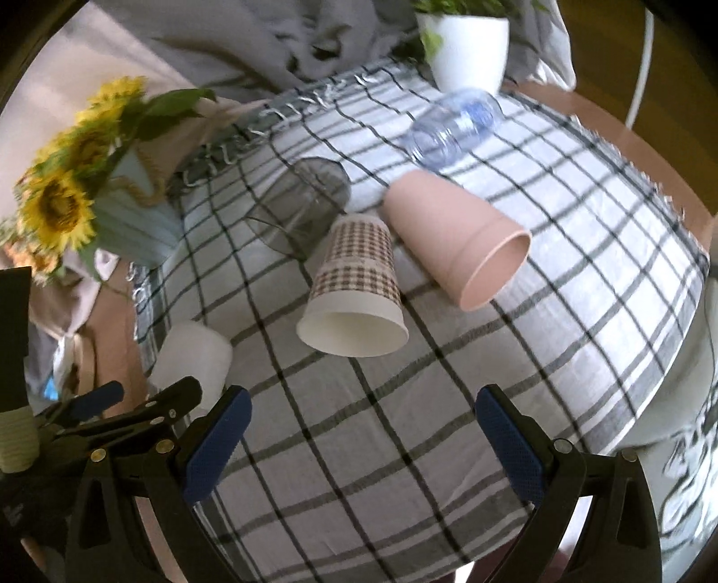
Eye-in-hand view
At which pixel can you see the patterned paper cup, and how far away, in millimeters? (354, 292), 160mm
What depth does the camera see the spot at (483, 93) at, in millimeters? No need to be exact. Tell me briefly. Maybe 220mm.
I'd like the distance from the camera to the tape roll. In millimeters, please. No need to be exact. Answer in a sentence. This photo doesn't show any tape roll.
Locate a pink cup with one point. (457, 242)
